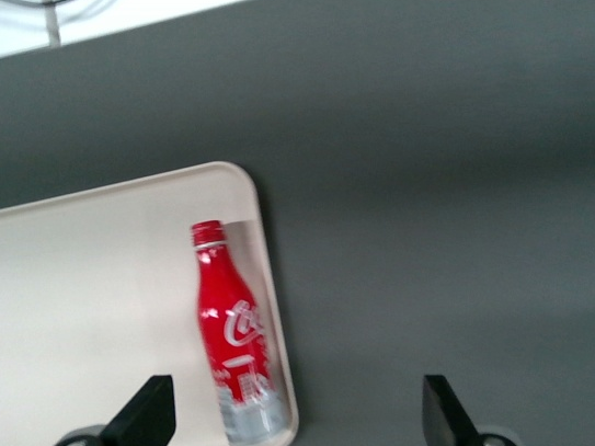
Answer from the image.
Input: Depth of the surface at [189, 139] from the viewer in centimeters?
Output: 41.4
Input: Is the gap between the camera and the surface at [553, 117] smaller than 22 cm?
Output: no
Input: Range to the surface at [93, 347] in centimeters?
Output: 42.4
Input: Pick the farther one: the surface at [139, 70] or the surface at [438, 277].
Output: surface at [139, 70]
Input: What's the depth of the surface at [423, 75] in this frame in centimeters?
Output: 37.6
Input: From this vantage point, how far off is the surface at [307, 183] in centimeters?
Output: 39.2
